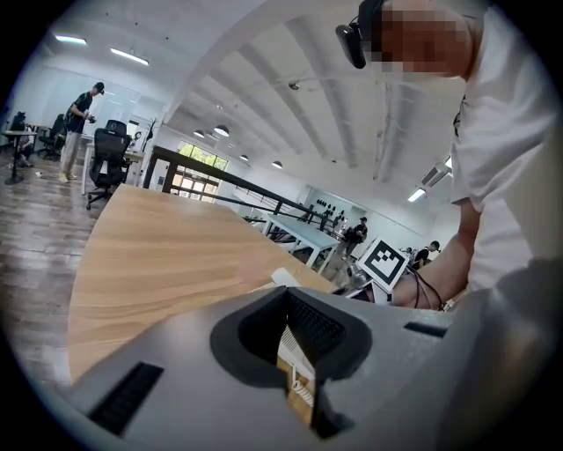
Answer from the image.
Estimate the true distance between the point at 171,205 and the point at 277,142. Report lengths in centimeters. 652.0 centimeters.
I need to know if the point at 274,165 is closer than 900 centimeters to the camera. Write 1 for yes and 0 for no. 1
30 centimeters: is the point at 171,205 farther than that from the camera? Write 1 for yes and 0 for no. 1
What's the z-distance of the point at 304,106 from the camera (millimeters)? 3115 millimeters.
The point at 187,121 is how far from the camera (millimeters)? 4646 millimeters.
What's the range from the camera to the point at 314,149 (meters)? 5.395 meters.
